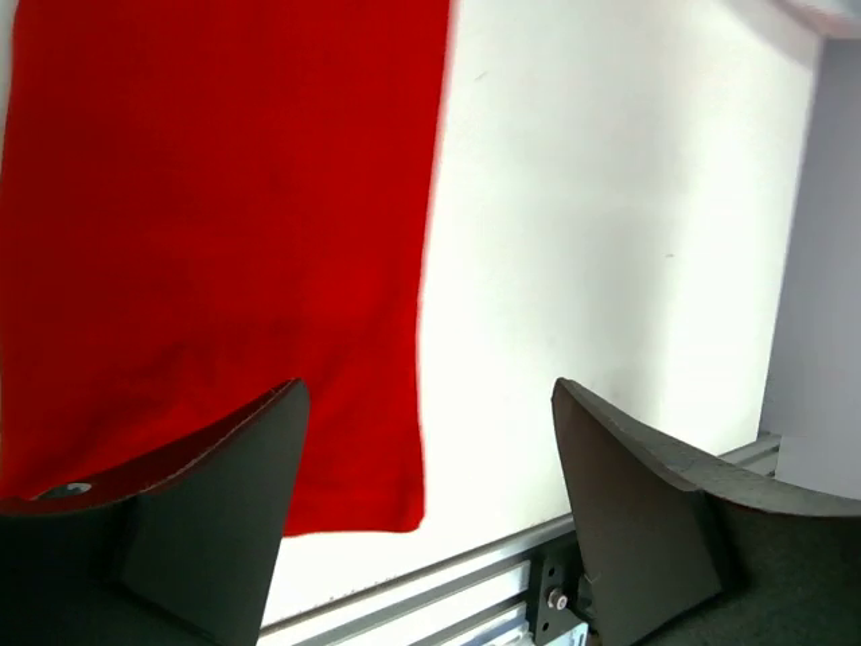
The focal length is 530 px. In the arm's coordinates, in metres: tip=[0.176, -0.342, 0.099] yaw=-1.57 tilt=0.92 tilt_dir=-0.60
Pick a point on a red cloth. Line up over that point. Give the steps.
Red cloth: at (219, 160)
Spot straight below the gripper: (301, 342)
Error right in the picture ≈ -0.028 m
Error up in the picture ≈ 0.072 m
Picture right, in the arm's axes = (cos(yaw), sin(yaw)) = (cos(-1.57), sin(-1.57)) = (0.001, -1.000)
Picture up, in the arm's axes = (-sin(yaw), cos(yaw)) = (1.000, 0.001)
Move = error right · picture right + error up · picture up = -0.028 · (0.001, -1.000) + 0.072 · (1.000, 0.001) = (0.072, 0.028) m
Goal = tip + move = (0.176, -0.342) + (0.072, 0.028) = (0.248, -0.314) m
Length of the move = √(0.072² + 0.028²) = 0.077 m
Lined up to begin with (within 0.02 m)? 0.077 ≥ 0.02, so no
